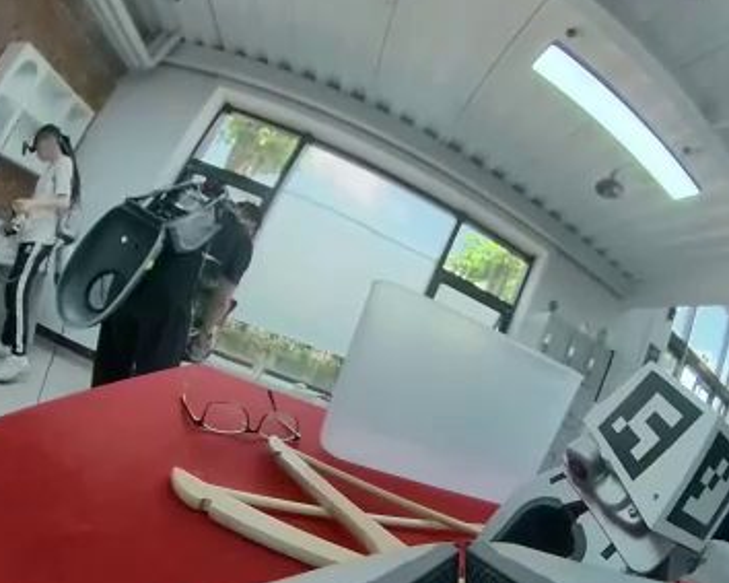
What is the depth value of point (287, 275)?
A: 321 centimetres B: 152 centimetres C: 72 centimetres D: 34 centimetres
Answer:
A
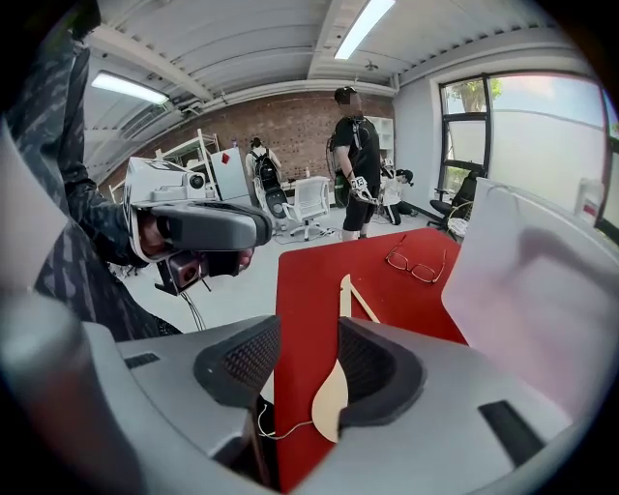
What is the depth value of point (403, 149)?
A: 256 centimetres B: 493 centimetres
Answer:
A
